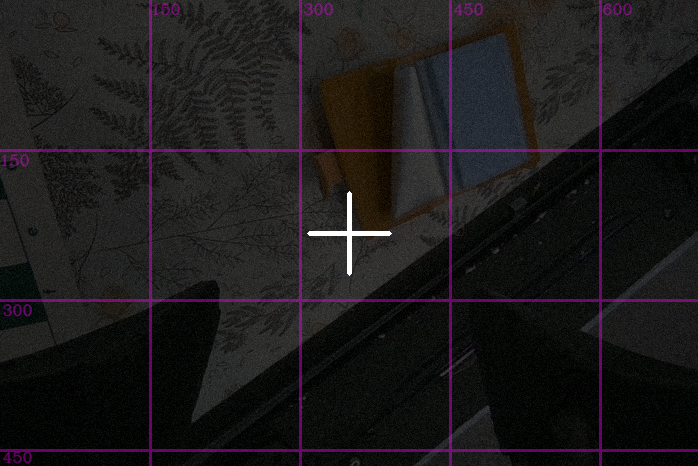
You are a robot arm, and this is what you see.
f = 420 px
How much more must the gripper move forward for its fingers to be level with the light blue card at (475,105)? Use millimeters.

176

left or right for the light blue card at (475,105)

right

